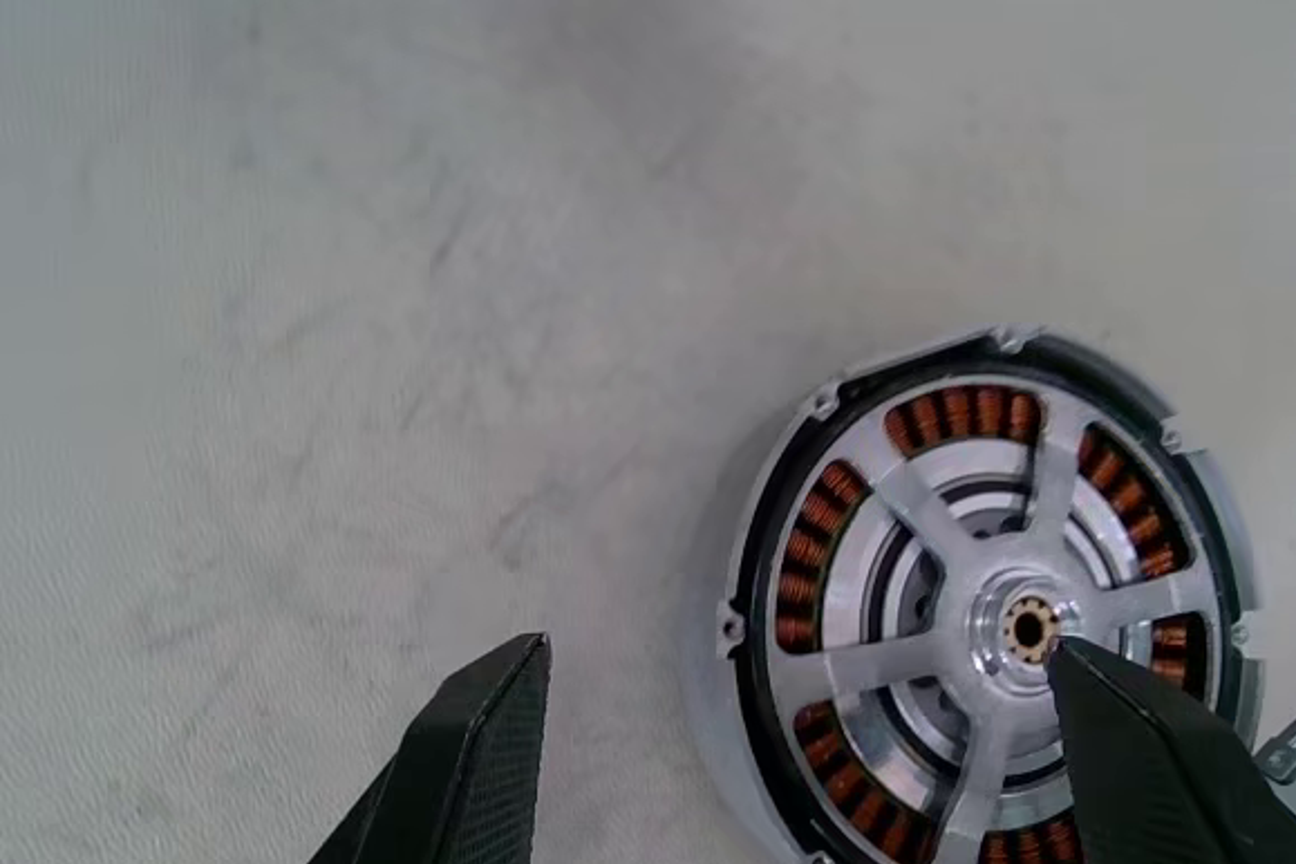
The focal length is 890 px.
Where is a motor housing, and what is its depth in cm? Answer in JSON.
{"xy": [979, 650], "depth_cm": 13.3}
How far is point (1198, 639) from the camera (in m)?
0.140
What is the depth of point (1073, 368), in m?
0.139
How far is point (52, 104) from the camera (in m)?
0.127
